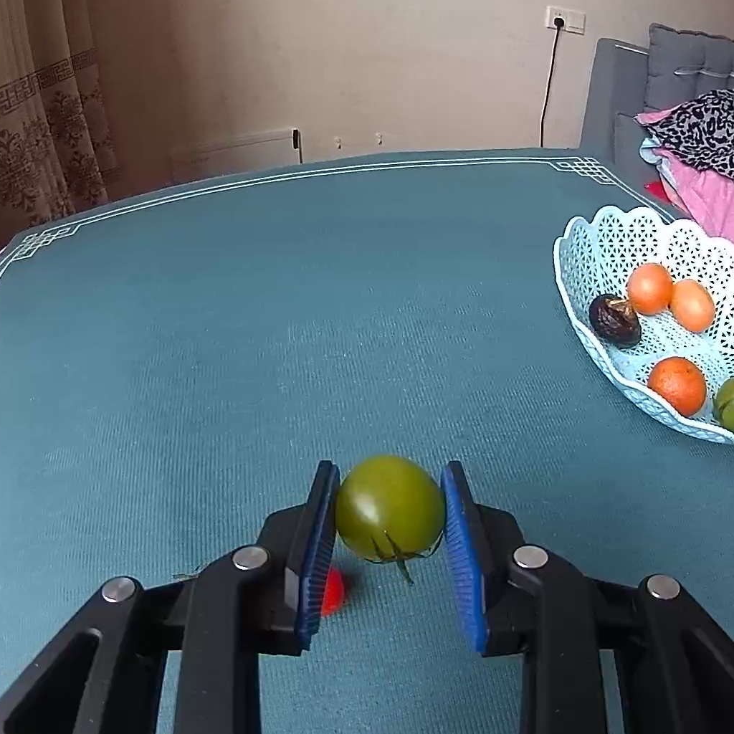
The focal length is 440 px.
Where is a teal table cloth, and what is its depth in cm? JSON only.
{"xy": [150, 372], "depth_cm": 24.9}
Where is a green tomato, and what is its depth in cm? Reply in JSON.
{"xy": [389, 504], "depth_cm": 10.6}
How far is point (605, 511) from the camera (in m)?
0.20
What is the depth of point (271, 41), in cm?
101.3
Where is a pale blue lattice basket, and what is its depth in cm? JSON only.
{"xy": [596, 256], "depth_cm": 29.9}
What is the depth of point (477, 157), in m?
0.49
